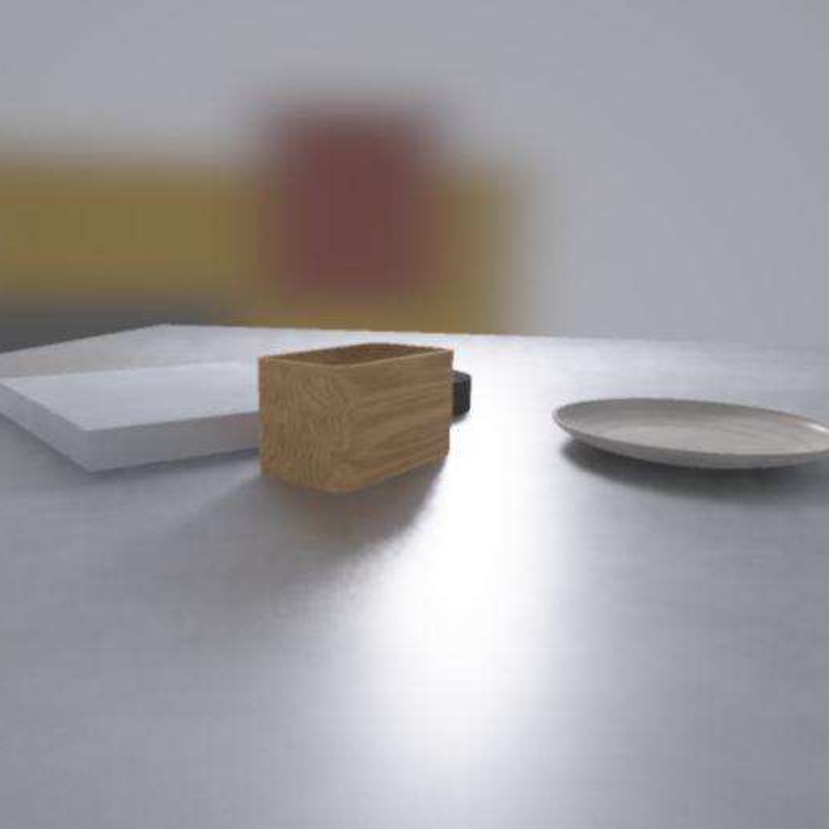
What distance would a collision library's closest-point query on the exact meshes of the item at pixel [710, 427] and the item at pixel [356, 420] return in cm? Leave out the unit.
6.4

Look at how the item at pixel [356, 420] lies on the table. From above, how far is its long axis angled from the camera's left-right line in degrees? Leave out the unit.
57

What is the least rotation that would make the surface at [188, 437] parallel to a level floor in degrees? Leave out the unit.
90

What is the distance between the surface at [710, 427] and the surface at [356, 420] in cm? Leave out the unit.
26.8

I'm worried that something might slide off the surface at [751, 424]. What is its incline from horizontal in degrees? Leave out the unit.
22

